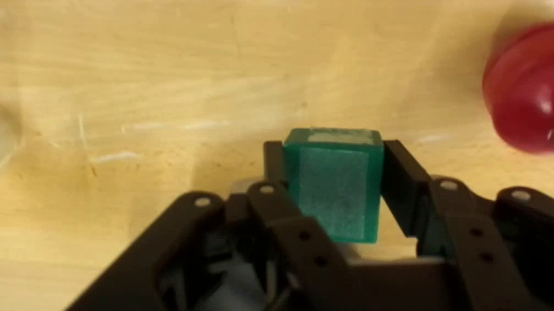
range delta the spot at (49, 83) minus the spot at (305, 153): 4.2 inches.
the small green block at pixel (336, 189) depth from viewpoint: 6.1 inches.
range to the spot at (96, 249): 13.7 inches.
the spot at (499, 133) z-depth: 7.2 inches.
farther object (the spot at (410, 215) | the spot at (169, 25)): The spot at (169, 25).
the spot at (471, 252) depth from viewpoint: 3.5 inches.
